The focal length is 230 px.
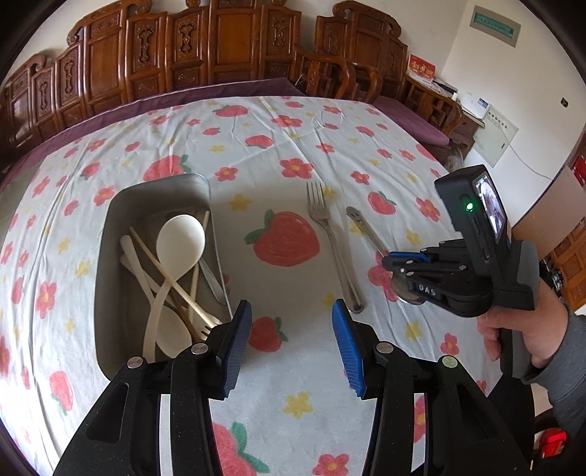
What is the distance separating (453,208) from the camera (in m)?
0.128

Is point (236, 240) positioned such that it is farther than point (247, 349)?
Yes

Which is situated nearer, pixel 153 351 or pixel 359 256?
pixel 153 351

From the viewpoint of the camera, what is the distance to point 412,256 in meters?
0.228

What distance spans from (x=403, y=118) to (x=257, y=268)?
1101mm

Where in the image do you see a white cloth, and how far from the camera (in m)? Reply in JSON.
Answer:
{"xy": [286, 147], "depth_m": 0.375}

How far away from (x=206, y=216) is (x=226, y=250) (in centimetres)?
5.3

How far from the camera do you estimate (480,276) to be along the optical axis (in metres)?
0.125

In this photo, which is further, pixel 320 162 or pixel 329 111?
pixel 329 111

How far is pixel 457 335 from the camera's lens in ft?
0.727

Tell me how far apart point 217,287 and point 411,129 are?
1066 mm

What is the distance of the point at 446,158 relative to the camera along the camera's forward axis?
3.485 feet

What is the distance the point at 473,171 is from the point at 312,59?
1016 mm

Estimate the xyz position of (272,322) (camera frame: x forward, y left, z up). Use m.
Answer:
(0.207, 0.019, -0.070)

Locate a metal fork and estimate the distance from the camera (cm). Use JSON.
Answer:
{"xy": [332, 242], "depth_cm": 27.1}

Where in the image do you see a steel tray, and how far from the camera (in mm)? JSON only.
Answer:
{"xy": [110, 234], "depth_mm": 181}

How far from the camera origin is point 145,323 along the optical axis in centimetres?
18.1

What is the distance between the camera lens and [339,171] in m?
0.357

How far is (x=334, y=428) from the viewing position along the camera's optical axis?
0.510 ft

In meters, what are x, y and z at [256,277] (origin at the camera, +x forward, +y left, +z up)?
(0.231, 0.037, -0.029)
